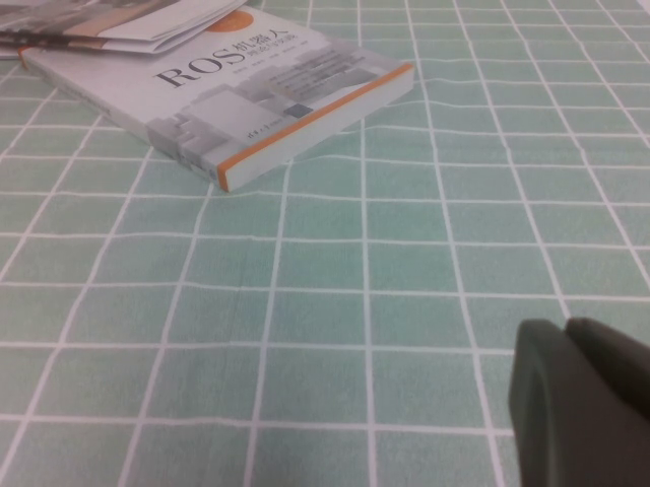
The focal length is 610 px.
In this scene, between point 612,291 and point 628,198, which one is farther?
point 628,198

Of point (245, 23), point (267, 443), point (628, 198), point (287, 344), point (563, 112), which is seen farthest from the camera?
point (245, 23)

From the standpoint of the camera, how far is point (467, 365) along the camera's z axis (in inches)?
10.48

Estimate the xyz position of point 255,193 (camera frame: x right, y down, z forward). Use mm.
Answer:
(-37, -34, 366)

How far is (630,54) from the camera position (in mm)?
508

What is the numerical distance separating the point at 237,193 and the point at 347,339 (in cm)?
13.0

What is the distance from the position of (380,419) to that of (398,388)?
0.71 inches

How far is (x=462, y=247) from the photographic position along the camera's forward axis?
328 millimetres

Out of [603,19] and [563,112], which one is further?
[603,19]

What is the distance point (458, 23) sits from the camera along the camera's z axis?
1.797ft

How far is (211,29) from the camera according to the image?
1.657 ft

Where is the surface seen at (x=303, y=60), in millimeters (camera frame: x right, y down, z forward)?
(-10, -142, 457)

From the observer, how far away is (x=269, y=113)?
1.315 ft

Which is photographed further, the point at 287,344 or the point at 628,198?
the point at 628,198

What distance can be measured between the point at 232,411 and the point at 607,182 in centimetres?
26.6

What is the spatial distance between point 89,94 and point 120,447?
284 millimetres

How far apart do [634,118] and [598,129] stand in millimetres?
32

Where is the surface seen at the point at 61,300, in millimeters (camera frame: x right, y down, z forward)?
(-122, 24, 297)

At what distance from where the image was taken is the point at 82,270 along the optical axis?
0.314 m

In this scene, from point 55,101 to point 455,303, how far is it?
33.0 centimetres

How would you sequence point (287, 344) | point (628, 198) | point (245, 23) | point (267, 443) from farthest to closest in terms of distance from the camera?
1. point (245, 23)
2. point (628, 198)
3. point (287, 344)
4. point (267, 443)

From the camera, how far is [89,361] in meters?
0.267

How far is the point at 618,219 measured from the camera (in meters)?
0.346
